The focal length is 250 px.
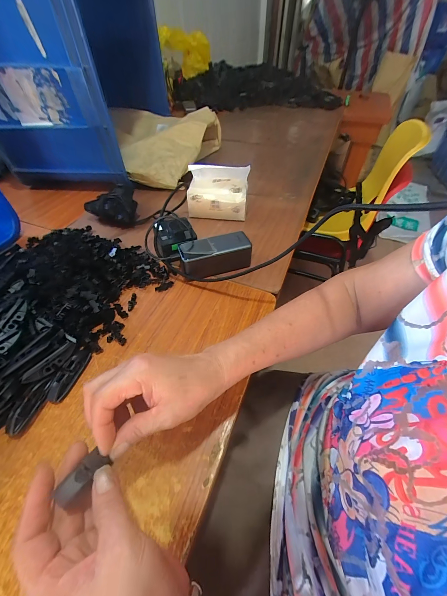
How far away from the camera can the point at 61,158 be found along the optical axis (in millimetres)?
631

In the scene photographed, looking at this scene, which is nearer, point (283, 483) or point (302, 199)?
point (283, 483)

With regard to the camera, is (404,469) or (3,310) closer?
(404,469)

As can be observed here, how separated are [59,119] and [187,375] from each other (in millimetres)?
683

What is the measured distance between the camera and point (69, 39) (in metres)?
0.472

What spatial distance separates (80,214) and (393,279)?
0.653 m

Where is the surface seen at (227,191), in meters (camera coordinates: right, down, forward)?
(0.008, -0.234, 0.554)

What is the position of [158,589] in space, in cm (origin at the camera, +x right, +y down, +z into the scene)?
(-4.2, 18.9, 16.3)

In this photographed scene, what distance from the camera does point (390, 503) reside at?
178 mm

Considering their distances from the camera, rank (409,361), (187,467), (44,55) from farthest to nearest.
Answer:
(44,55) > (187,467) > (409,361)

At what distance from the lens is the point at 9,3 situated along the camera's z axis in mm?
462

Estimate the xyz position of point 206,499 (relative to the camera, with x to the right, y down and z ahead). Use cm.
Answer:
(-1.8, 20.9, 26.1)

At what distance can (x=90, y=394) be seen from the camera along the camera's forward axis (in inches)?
8.85

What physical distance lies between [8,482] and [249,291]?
0.391 meters

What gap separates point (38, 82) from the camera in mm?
535

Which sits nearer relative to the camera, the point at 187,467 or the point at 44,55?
the point at 187,467

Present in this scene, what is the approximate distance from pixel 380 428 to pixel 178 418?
6.74 inches

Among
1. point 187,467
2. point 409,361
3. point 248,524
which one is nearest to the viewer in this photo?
point 409,361

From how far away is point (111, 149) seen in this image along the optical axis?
1.984 ft

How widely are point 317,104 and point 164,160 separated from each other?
1.114 metres

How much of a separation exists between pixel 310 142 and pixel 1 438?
1.215 meters

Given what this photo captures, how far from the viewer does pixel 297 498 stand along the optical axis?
29.9 centimetres

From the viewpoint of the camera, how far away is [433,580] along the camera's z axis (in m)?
0.142
